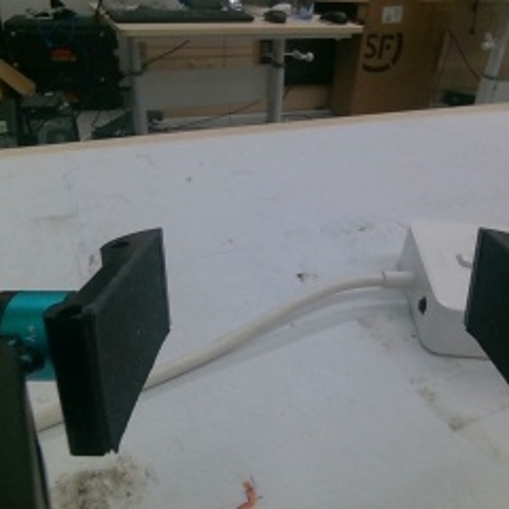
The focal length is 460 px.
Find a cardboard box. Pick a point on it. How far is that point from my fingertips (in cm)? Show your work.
Where the fingertips would meet: pixel (318, 262), depth ≈ 11.2 cm
Cardboard box: pixel (389, 58), depth ≈ 250.7 cm
Forward = object depth - fingertip depth = 250.7 - 11.2 = 239.5 cm
Right of the fingertips ≈ 59.8 cm
Down from the fingertips ≈ -107.4 cm
Total distance = √(forward² + right² + down²) = √(239.5² + 59.8² + (-107.4)²) = 269.2 cm
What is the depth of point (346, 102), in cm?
264.8
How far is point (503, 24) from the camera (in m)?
2.073
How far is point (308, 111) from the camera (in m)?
2.798
